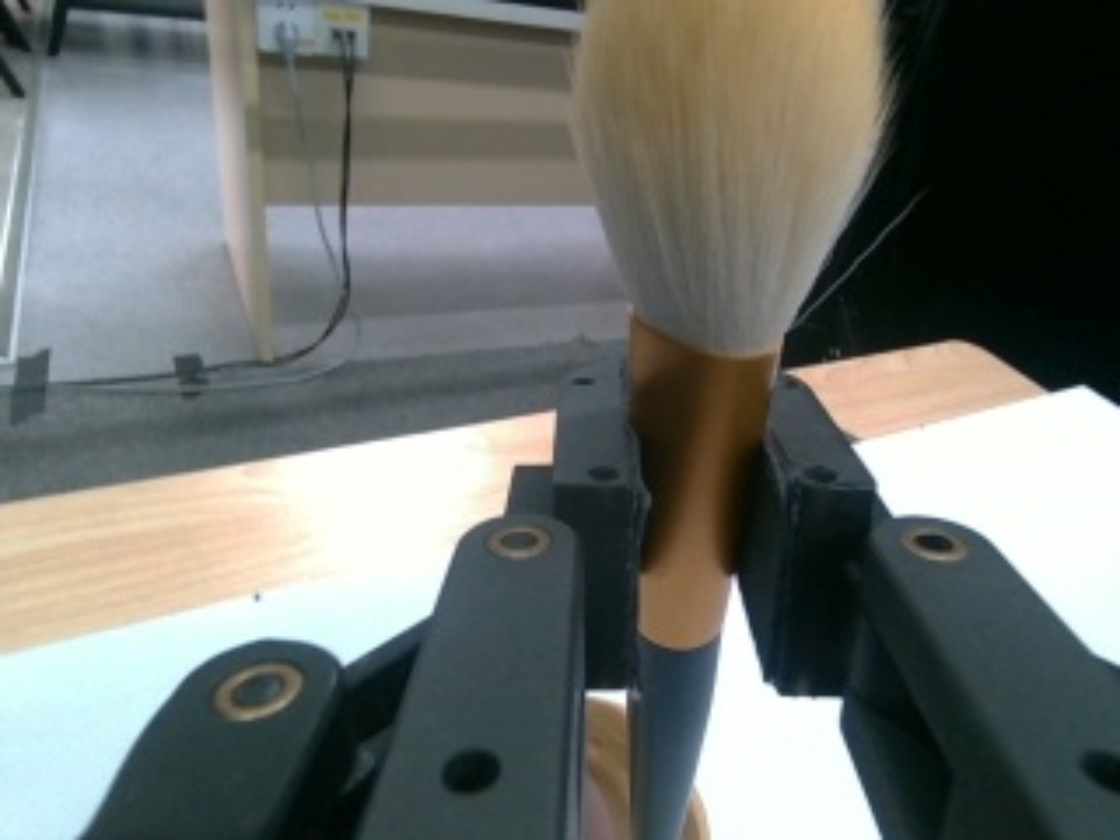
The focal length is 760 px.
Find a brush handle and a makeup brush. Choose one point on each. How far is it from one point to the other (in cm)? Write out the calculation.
Brush handle: at (670, 694), depth: about 10.8 cm
Makeup brush: at (729, 85), depth: about 7.1 cm
Difference across the image: about 7.1 cm
Depth difference = 10.8 - 7.1 = 3.7 cm
Total distance = sqrt(difference across the image^2 + depth difference^2) = sqrt(7.1^2 + 3.7^2) = 8.0 cm
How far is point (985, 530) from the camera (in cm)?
41.8
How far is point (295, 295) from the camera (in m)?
1.756
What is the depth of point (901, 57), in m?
1.353
